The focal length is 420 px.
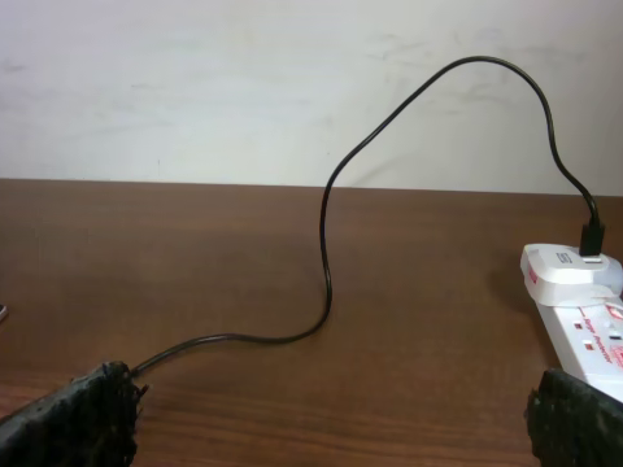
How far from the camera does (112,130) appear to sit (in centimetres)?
64.3

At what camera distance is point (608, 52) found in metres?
0.48

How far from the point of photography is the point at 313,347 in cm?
34.5

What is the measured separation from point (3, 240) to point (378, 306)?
0.46m

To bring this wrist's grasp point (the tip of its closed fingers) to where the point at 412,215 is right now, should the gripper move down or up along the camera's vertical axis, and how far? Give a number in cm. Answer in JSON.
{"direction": "up", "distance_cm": 5.7}

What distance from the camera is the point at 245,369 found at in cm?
32.8

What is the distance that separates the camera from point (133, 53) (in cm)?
58.4

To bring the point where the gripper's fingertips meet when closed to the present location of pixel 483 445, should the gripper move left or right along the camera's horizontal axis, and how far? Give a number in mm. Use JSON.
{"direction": "right", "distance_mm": 103}

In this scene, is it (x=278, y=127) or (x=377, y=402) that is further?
(x=278, y=127)

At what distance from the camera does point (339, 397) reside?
0.30m

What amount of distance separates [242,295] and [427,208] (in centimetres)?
27.9

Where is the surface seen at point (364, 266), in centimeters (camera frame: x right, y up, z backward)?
(5.6, -3.5, -44.4)

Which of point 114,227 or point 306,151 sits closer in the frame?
point 114,227

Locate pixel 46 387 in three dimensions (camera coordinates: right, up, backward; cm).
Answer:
(-19.7, -11.5, -32.4)

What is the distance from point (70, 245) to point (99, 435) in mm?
491

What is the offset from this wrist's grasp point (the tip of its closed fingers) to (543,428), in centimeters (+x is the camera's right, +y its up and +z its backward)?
(4.6, -0.9, 0.5)

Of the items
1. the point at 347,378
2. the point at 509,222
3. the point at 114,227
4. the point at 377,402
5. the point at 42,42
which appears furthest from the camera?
the point at 42,42

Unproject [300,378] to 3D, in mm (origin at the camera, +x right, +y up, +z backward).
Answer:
(-8, -108, -317)

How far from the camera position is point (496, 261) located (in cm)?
43.8

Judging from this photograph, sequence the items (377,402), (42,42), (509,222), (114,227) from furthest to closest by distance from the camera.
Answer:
(42,42)
(114,227)
(509,222)
(377,402)

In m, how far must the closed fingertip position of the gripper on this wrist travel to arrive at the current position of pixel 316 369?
0.24

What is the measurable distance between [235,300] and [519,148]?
0.43 meters

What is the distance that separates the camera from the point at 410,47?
0.52 metres

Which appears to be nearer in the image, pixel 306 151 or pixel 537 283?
pixel 537 283

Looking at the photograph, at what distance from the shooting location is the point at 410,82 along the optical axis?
543 mm

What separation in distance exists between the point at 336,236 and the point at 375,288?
0.11 meters

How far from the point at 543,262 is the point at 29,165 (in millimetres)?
749
